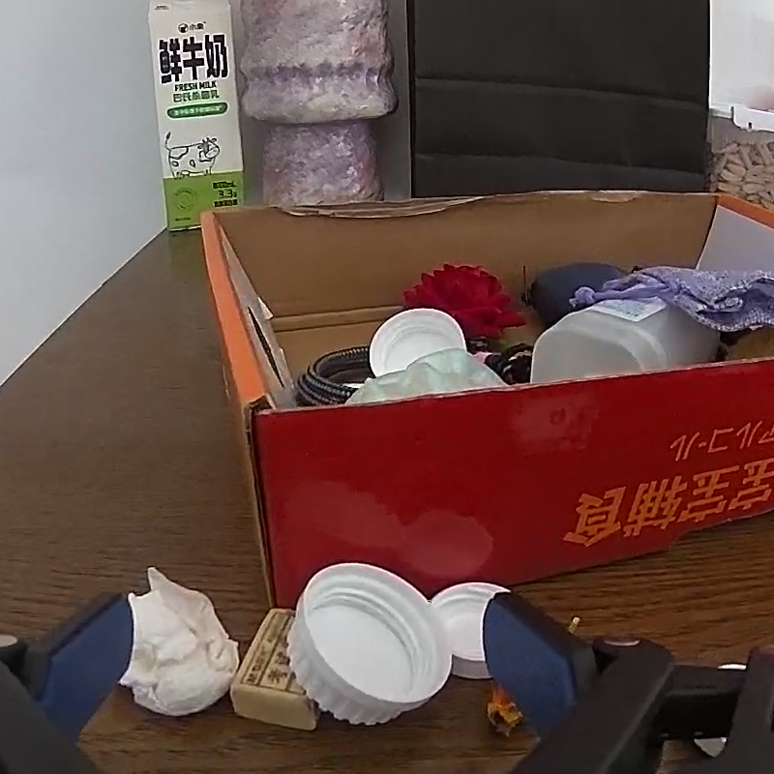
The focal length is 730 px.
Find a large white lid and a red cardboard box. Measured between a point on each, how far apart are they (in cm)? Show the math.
Large white lid: at (373, 655), depth ≈ 16.3 cm
Red cardboard box: at (606, 457), depth ≈ 18.7 cm
Offset across the image ≈ 8.0 cm
Depth offset = 18.7 − 16.3 = 2.4 cm
Straight-line distance = √(offset across the image² + depth offset²) = √(8.0² + 2.4²) = 8.4 cm
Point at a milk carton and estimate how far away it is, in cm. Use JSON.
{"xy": [194, 104], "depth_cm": 57.5}
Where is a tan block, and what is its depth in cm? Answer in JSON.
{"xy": [277, 669], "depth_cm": 17.4}
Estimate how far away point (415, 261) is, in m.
0.389
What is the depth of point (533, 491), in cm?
18.8
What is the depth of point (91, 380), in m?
0.360
